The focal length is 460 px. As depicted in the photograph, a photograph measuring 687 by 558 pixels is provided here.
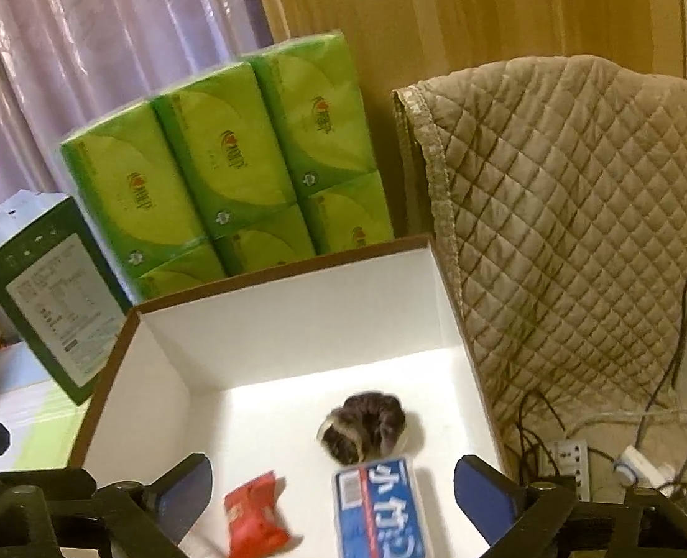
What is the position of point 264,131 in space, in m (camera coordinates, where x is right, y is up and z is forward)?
(-0.063, 0.123, 0.368)

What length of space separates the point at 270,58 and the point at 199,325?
0.228 metres

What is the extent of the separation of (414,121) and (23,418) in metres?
0.569

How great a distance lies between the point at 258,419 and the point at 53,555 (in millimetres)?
344

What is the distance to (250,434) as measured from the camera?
37.4 centimetres

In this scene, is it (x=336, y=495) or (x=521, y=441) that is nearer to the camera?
(x=336, y=495)

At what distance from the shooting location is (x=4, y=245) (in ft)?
1.200

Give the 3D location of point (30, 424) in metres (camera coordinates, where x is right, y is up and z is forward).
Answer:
(-0.381, -0.161, 0.453)

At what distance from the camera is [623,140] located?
469 mm

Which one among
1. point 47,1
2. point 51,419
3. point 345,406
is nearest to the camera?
point 345,406

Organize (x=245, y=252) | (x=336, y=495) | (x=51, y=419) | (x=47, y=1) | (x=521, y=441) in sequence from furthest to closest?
(x=47, y=1), (x=521, y=441), (x=51, y=419), (x=245, y=252), (x=336, y=495)

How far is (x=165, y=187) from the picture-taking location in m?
0.356

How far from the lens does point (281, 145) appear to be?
38.1 cm

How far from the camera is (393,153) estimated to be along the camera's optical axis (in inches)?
20.26

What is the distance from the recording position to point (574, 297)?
0.561 m

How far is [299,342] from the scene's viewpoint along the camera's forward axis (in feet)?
1.282

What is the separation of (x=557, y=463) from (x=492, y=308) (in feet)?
0.833

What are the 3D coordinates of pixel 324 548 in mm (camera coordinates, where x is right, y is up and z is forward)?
(-13, -181, 278)

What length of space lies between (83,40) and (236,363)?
122.4cm

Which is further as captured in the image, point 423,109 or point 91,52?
point 91,52

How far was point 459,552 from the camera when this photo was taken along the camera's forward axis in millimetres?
253

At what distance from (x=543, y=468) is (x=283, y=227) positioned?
0.471 metres

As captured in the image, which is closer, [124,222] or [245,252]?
[124,222]
